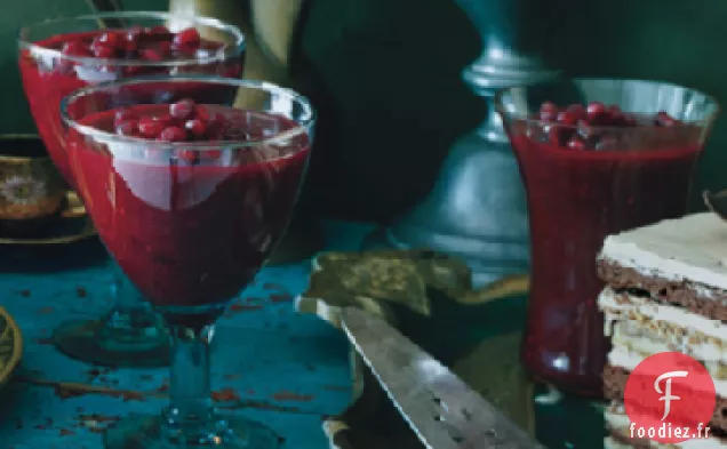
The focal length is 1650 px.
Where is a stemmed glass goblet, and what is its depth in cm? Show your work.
Position in the image: (104, 63)
Edge pixels: (108, 365), (125, 11)
Span in pixels = √((125 - 108)² + (365 - 11)²) = 354 px
Real span ≈ 13.7 cm
Depth = focal length × real span / span in pixels = 1650 × 13.7 / 354 = 63.9 cm
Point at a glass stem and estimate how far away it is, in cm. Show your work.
Position in the image: (190, 386)
Edge pixels: (188, 443), (191, 328)
Span in pixels = √((191 - 188)² + (443 - 328)²) = 115 px
Real span ≈ 4.0 cm
Depth = focal length × real span / span in pixels = 1650 × 4.0 / 115 = 57.4 cm
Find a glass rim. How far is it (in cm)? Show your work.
Position in the image: (191, 146)
Edge pixels: (61, 114), (314, 114)
Span in pixels = 314 - 61 = 253 px
Real span ≈ 8.5 cm
Depth = focal length × real span / span in pixels = 1650 × 8.5 / 253 = 55.4 cm
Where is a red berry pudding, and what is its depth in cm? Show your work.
Position in the image: (588, 207)
Edge pixels: (549, 383), (617, 95)
Span in pixels = √((617 - 549)² + (383 - 95)²) = 296 px
Real span ≈ 10.9 cm
Depth = focal length × real span / span in pixels = 1650 × 10.9 / 296 = 60.8 cm
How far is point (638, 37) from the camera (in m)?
0.768
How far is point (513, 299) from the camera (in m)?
0.668
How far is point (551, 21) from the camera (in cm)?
70.4
